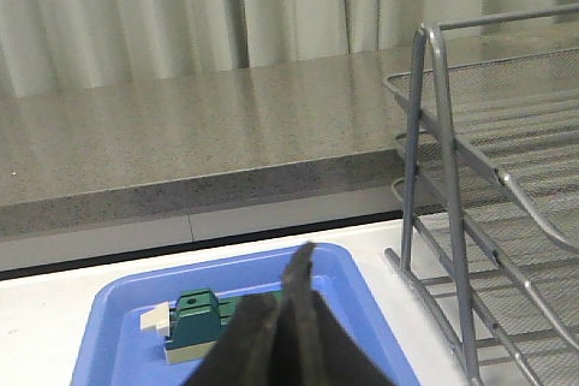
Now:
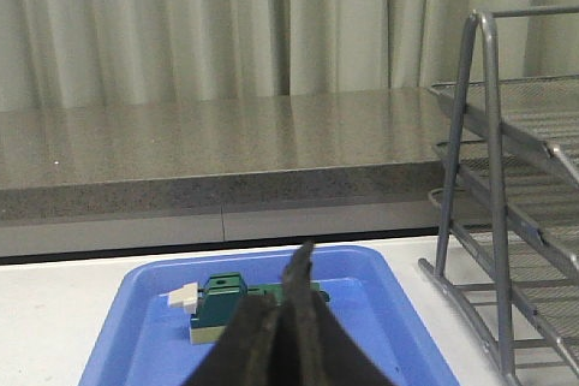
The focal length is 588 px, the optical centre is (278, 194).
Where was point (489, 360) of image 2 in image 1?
[455, 361]
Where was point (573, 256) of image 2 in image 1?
[527, 283]
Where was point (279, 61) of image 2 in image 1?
[235, 33]
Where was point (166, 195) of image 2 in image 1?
[130, 203]
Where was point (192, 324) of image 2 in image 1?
[167, 345]
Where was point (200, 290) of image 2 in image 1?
[171, 309]
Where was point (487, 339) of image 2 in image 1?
[451, 340]
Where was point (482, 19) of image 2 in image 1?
[430, 34]
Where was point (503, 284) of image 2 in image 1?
[465, 293]
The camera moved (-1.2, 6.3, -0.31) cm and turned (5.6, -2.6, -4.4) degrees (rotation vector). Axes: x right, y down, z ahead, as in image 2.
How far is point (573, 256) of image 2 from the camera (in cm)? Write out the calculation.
In image 1: (527, 283)
Lens distortion: small
With the camera's turn undone = (527, 283) rotated by (-5.6, 2.6, 4.4) degrees = (555, 366)
Shift in y = 366 − 256 = 110 px
Pixels from centre = 366 − 194 = 172 px
Depth = (focal length × move down − pixels from centre × move ahead) ÷ shift = (588 × 6.3 − 172 × (-0.31)) ÷ 110 = (3704.4 − (-53.32)) ÷ 110 = 3757.72 ÷ 110 = 34.2 cm
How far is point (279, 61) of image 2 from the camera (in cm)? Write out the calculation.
In image 1: (235, 33)
Lens distortion: small
With the camera's turn undone = (235, 33) rotated by (-5.6, 2.6, 4.4) degrees = (272, 92)
Shift in y = 92 − 61 = 31 px
Pixels from centre = 92 − 194 = -102 px
Depth = (focal length × move down − pixels from centre × move ahead) ÷ shift = (588 × 6.3 − (-102) × (-0.31)) ÷ 31 = (3704.4 − 31.62) ÷ 31 = 3672.78 ÷ 31 = 118.5 cm
